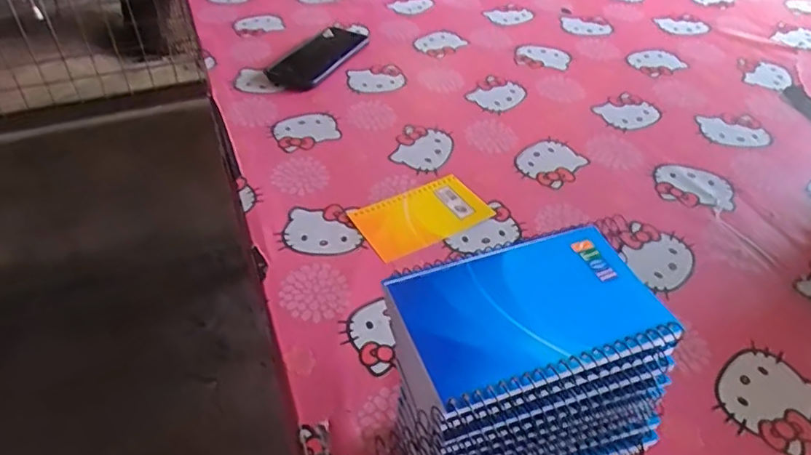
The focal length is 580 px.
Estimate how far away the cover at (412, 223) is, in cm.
59.2
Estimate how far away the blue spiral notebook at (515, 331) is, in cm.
30.5
